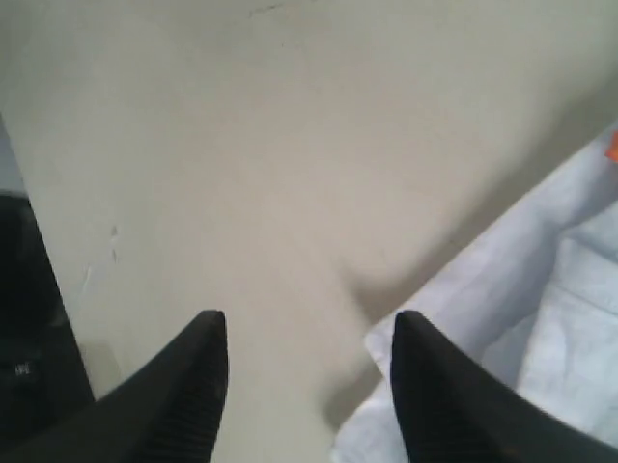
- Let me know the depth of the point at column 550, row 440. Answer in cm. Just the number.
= 6.6
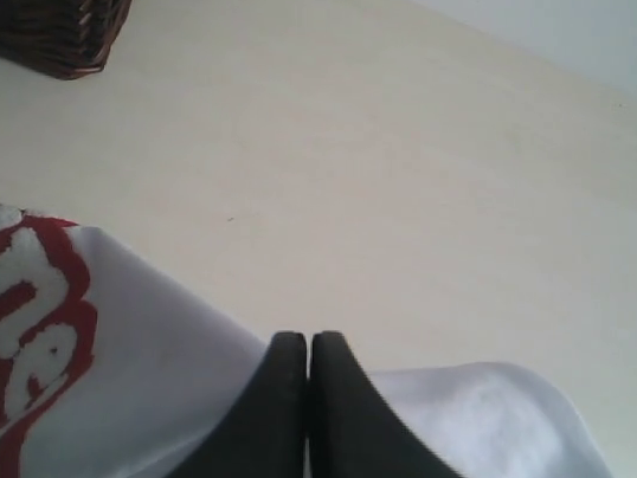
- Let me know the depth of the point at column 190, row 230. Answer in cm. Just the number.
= 42.7
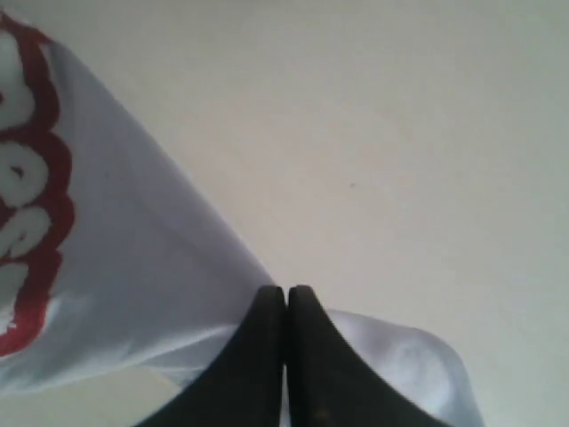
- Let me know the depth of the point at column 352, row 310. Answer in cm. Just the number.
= 32.5
